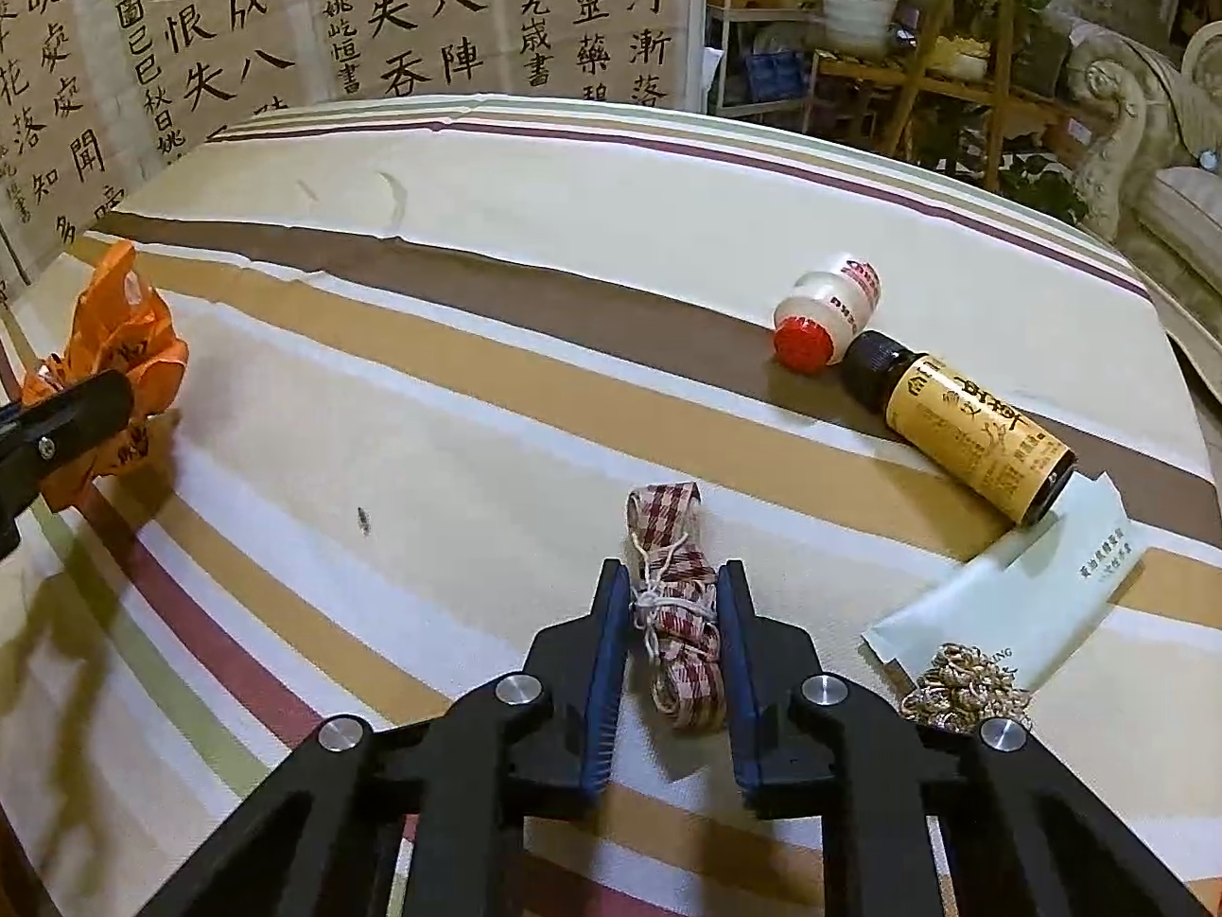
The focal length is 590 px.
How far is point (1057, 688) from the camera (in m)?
0.108
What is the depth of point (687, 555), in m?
0.124
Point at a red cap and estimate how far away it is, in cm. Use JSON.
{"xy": [802, 343], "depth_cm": 16.2}
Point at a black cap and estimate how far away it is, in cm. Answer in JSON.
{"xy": [875, 352], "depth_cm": 15.4}
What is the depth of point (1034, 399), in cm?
16.8
